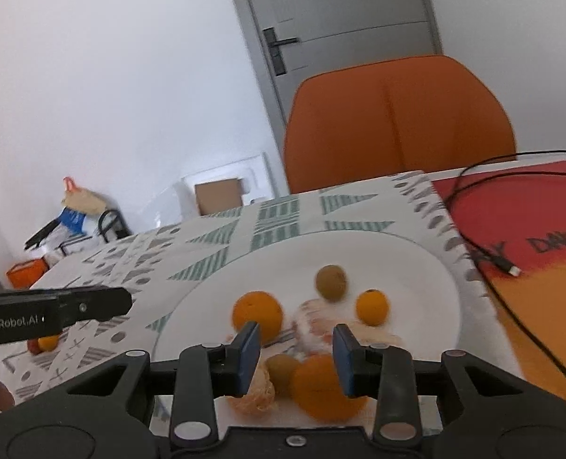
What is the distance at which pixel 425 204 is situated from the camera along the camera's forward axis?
347 mm

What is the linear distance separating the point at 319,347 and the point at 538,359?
14.0cm

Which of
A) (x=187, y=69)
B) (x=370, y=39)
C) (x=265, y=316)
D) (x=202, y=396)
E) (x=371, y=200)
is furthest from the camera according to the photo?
(x=187, y=69)

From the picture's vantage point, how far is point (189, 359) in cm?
8.5

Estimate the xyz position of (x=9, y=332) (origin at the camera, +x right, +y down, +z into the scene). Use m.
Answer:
(-0.123, 0.044, 0.116)

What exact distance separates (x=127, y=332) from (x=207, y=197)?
1.49 meters

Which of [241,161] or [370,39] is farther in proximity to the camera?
[241,161]

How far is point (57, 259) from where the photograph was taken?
1.89 meters

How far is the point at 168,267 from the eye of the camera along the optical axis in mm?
407

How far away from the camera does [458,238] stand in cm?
26.6

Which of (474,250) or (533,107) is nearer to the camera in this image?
(474,250)

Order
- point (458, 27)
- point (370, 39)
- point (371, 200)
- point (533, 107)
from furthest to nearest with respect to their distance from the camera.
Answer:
1. point (370, 39)
2. point (458, 27)
3. point (533, 107)
4. point (371, 200)

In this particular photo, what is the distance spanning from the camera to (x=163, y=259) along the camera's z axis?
43.4 centimetres

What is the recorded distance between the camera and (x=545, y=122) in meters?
0.75

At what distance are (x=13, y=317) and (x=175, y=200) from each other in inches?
62.81

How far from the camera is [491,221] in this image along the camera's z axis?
1.035 feet

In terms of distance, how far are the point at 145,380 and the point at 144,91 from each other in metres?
1.81

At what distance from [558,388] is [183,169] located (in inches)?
70.94

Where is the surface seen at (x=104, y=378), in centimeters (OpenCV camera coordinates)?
(-4.6, 3.7, 7.5)

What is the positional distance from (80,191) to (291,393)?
79.96 inches

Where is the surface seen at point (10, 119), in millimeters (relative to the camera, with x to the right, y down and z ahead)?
(-1757, -732, 1664)

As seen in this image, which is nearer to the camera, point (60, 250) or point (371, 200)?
point (371, 200)

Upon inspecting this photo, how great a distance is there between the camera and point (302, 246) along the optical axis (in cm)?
30.1
